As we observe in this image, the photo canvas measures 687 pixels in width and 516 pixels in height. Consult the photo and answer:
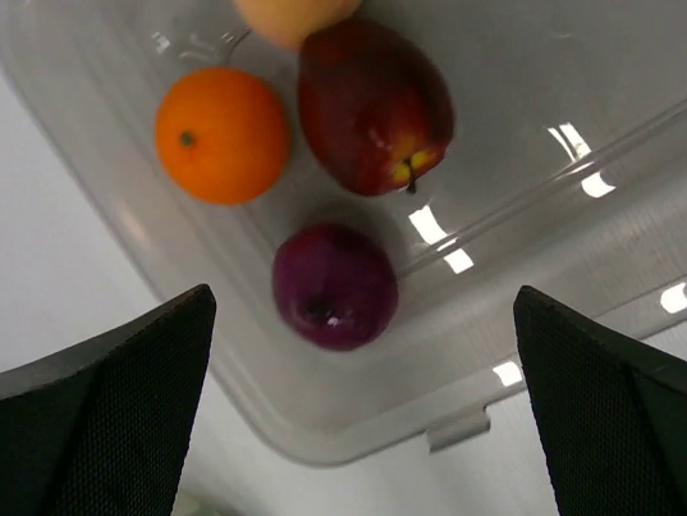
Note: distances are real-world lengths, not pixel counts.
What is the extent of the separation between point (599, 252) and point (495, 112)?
0.104 m

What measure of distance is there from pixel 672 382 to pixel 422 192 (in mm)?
242

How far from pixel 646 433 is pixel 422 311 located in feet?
0.831

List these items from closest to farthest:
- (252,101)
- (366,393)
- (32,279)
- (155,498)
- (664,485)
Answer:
(664,485) < (155,498) < (252,101) < (366,393) < (32,279)

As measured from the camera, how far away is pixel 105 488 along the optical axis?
0.288ft

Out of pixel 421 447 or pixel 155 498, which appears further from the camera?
pixel 421 447

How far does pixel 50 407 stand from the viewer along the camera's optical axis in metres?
0.074

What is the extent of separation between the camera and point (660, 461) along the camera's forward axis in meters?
0.073

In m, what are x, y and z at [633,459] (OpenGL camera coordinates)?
(0.048, -0.034, -0.080)

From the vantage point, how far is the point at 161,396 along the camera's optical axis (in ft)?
0.363

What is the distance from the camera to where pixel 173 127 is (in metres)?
0.265

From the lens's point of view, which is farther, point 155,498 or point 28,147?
point 28,147

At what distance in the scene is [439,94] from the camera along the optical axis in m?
0.236

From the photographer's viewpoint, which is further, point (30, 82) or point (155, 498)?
point (30, 82)

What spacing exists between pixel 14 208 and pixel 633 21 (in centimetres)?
44.7

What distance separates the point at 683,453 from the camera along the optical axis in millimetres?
68

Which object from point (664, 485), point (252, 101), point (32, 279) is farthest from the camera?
point (32, 279)

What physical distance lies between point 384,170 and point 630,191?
147 millimetres

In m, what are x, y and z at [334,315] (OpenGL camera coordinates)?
(-0.005, -0.032, -0.277)

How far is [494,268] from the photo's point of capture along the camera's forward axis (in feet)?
1.015

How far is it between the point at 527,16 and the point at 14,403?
0.944 feet

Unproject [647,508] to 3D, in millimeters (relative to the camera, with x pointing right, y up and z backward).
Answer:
(48, -40, -76)

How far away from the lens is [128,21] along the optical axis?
0.332 meters
